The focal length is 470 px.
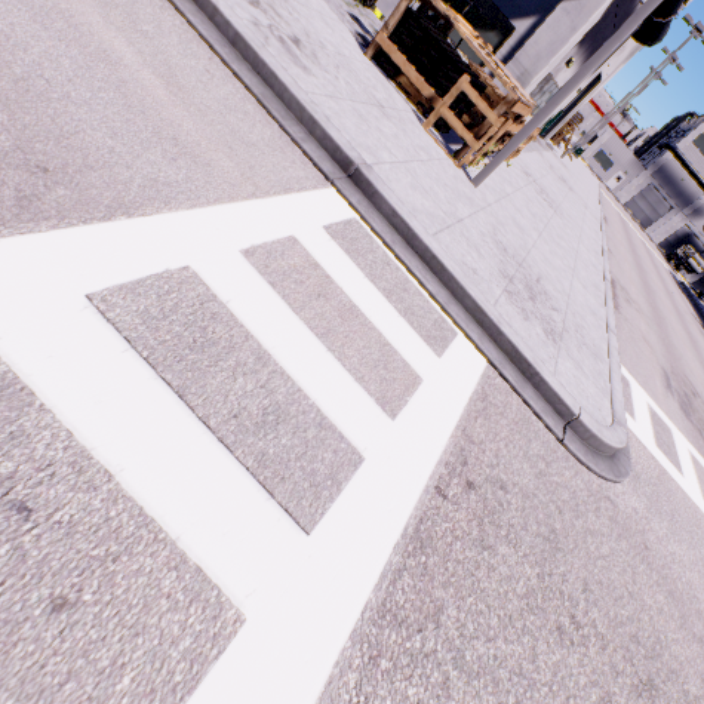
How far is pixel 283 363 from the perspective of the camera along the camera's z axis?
3.49 meters

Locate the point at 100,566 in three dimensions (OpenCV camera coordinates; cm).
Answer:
(-106, 92, 203)

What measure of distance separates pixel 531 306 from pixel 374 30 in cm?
1051

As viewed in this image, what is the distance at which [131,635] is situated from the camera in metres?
1.95

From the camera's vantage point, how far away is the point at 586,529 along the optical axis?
193 inches

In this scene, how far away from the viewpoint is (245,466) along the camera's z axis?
2765 millimetres

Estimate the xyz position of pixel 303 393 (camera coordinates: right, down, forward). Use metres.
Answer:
(-0.34, 0.31, 3.43)

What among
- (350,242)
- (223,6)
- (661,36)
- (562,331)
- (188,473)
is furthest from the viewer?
(661,36)

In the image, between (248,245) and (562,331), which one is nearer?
(248,245)

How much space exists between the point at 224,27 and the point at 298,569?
648cm

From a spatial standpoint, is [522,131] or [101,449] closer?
[101,449]

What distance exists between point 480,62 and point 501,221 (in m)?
8.58

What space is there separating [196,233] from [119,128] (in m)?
1.07

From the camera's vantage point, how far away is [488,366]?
5.74 metres

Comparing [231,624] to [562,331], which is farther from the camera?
[562,331]

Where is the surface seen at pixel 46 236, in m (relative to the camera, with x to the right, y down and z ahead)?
(-1.75, -0.66, 2.88)

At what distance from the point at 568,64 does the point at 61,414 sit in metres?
20.0

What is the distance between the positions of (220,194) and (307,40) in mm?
5207

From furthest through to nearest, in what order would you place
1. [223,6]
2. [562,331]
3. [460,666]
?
[562,331] → [223,6] → [460,666]

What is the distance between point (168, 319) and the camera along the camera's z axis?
3.07 m

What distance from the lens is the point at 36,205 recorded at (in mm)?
2967

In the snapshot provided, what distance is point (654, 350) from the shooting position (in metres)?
14.5

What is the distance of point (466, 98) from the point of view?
10832 mm
